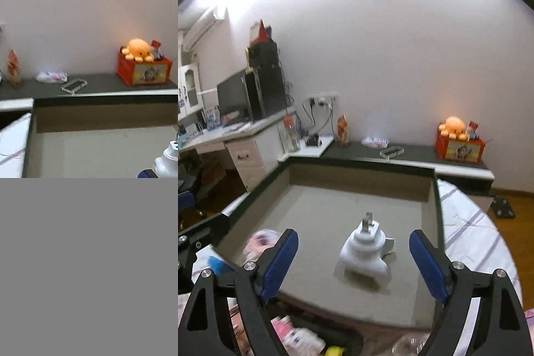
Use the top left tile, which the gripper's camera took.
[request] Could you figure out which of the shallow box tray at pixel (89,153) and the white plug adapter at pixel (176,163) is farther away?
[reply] The shallow box tray
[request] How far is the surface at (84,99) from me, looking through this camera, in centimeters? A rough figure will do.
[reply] 34cm
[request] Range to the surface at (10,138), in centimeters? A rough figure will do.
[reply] 31cm
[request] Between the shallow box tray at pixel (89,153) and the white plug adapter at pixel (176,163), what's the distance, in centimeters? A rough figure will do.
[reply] 13cm
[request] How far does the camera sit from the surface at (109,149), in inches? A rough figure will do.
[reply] 12in
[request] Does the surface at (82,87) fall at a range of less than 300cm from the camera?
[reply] Yes
